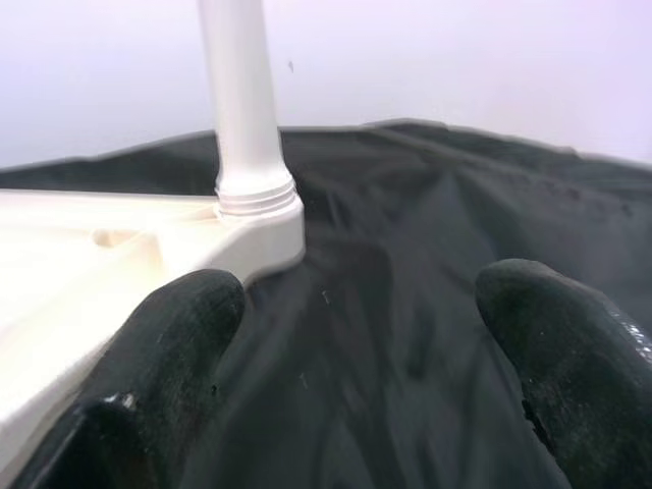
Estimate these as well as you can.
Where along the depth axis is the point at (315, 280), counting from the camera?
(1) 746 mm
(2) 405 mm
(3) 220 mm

(3) 220 mm

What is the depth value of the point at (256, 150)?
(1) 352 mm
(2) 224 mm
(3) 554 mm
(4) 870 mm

(2) 224 mm

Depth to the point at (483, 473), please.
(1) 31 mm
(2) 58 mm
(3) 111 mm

(3) 111 mm

